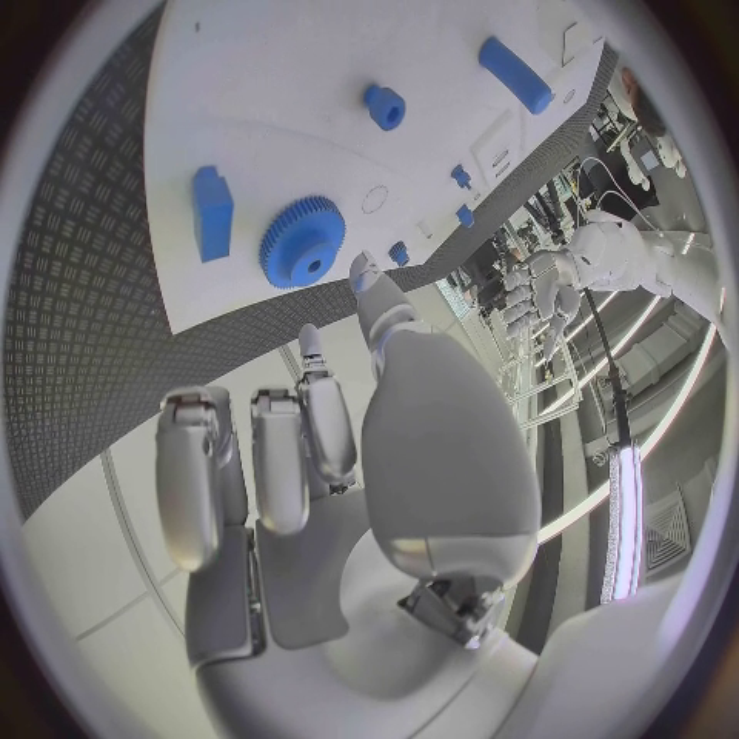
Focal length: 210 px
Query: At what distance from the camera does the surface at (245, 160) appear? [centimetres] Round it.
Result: Approximately 6 centimetres
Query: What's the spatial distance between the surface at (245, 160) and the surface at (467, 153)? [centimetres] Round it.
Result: Approximately 19 centimetres
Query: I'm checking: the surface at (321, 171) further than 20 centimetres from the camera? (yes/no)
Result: No
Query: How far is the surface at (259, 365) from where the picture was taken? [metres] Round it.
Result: Approximately 0.81 metres
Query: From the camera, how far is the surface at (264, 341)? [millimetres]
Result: Approximately 228 millimetres
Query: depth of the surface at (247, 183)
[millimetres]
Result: Approximately 73 millimetres
